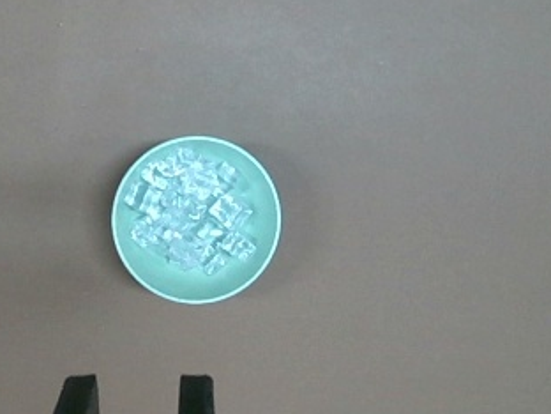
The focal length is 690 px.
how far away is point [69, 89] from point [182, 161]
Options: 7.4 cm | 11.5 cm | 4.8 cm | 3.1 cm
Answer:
11.5 cm
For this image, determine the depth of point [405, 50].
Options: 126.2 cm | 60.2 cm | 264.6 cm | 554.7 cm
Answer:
60.2 cm
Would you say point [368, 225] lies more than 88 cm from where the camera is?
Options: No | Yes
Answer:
No
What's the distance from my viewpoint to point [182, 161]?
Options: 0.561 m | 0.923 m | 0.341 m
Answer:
0.561 m
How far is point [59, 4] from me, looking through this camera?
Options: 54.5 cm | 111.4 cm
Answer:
54.5 cm
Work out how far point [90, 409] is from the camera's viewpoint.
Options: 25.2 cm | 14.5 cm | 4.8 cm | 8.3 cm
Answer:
14.5 cm
